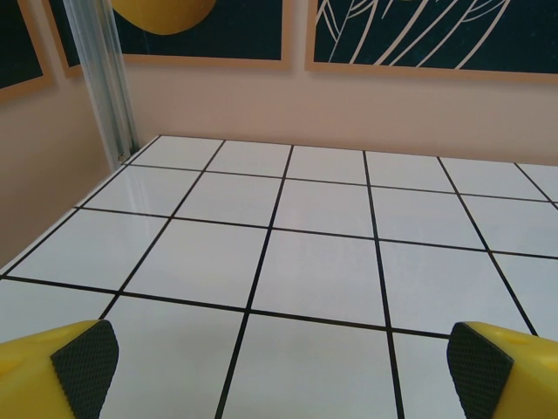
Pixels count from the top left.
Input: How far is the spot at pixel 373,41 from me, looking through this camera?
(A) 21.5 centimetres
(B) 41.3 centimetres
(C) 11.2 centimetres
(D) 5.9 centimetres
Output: (B)
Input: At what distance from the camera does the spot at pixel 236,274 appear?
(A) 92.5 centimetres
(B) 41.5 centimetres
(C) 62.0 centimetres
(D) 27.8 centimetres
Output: (D)
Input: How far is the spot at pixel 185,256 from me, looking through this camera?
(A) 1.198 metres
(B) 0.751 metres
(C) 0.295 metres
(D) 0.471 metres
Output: (C)
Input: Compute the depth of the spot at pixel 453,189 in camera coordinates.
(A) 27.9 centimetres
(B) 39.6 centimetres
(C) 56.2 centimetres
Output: (B)
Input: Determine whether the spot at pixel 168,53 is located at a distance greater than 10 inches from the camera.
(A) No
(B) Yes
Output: (B)
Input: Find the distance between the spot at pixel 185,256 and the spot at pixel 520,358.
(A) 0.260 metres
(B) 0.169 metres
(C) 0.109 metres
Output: (A)
